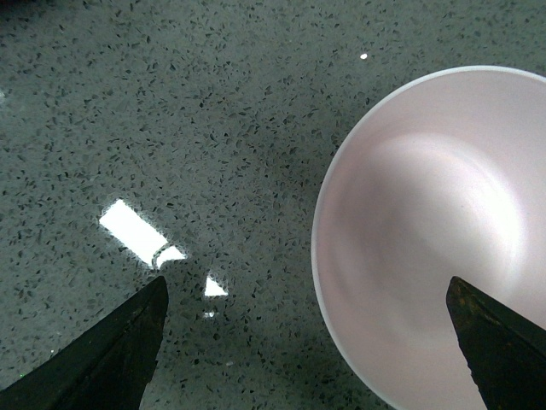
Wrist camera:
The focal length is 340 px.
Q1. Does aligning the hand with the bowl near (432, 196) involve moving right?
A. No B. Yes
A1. B.

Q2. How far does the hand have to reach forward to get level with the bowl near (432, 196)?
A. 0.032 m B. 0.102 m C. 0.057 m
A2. C.

